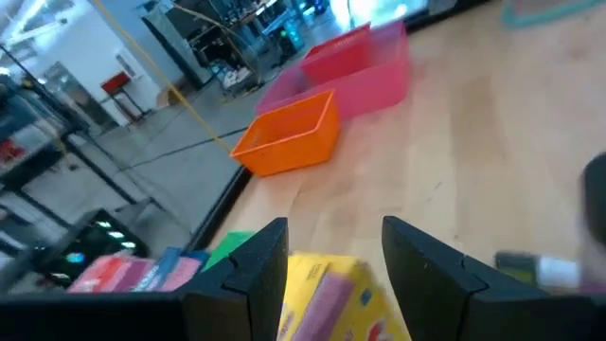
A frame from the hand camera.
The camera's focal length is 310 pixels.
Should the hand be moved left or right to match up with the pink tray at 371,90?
The answer is right.
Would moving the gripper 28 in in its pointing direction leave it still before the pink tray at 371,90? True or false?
False.
